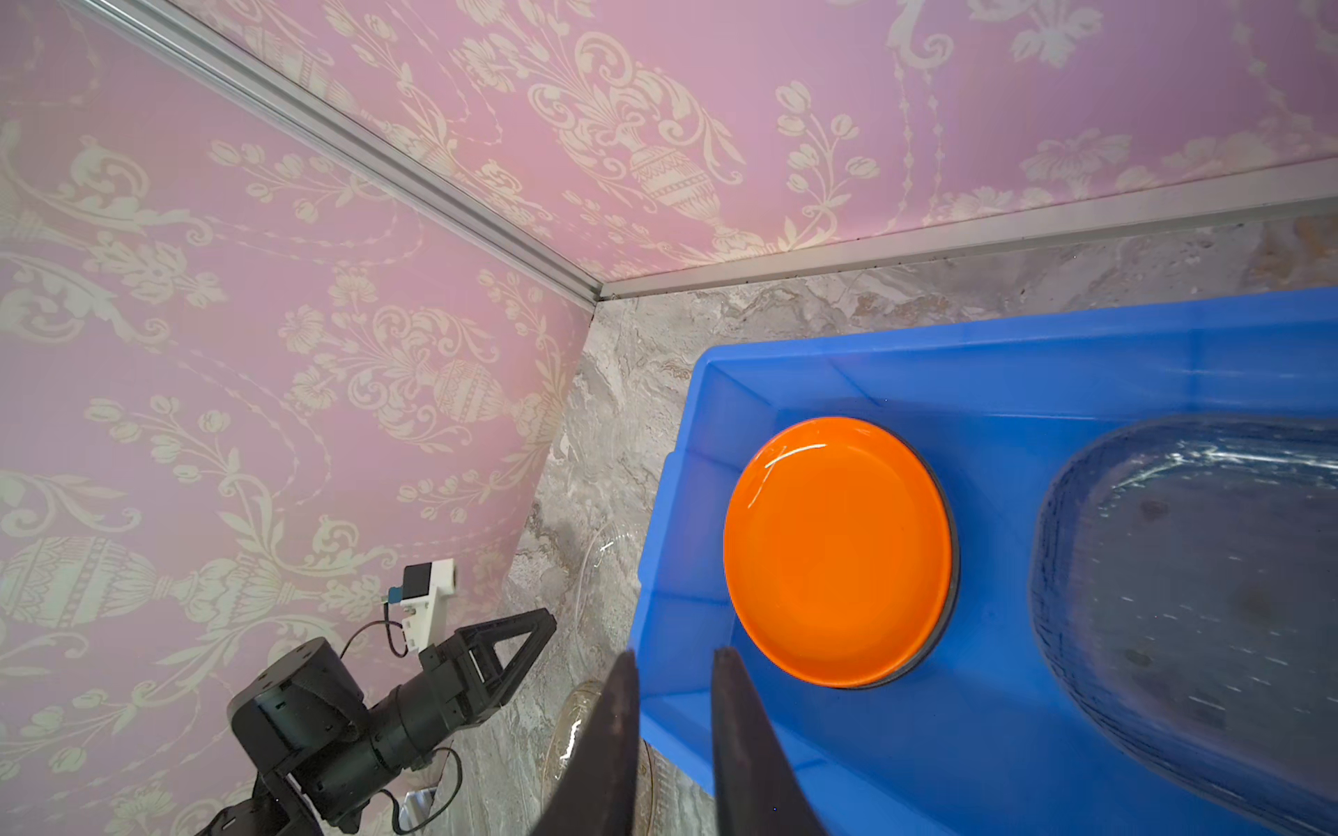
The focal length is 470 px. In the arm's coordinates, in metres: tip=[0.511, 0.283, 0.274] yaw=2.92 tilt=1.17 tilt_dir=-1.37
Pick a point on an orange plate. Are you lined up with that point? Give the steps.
Orange plate: at (837, 552)
Spot straight below the gripper: (988, 689)
Offset right in the picture ≈ -0.055 m
Offset up in the picture ≈ 0.072 m
Picture right, in the arm's axes = (cos(yaw), sin(yaw)) = (cos(2.92), sin(2.92)) = (-0.976, 0.220)
Picture up, in the arm's axes = (-sin(yaw), cos(yaw)) = (-0.220, -0.976)
Move = offset right × picture right + offset up × picture up = -0.055 × (-0.976, 0.220) + 0.072 × (-0.220, -0.976) = (0.038, -0.082) m
Goal = tip + move = (0.511, 0.283) + (0.038, -0.082) = (0.549, 0.201) m
Distance to move = √(0.038² + (-0.082)²) = 0.090 m
Lined up (within 0.02 m)? 0.090 ≥ 0.02, so no
